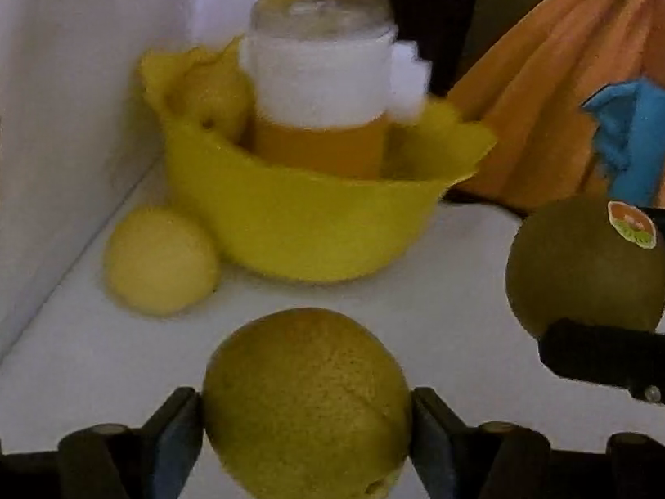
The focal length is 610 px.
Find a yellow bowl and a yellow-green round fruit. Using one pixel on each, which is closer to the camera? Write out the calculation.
Yellow bowl: at (299, 225), depth: about 32.1 cm
Yellow-green round fruit: at (304, 398), depth: about 13.8 cm
Depths: 13.8 < 32.1
Closer: yellow-green round fruit
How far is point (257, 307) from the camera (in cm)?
34.8
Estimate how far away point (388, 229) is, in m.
0.338
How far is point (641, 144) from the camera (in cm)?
65.4
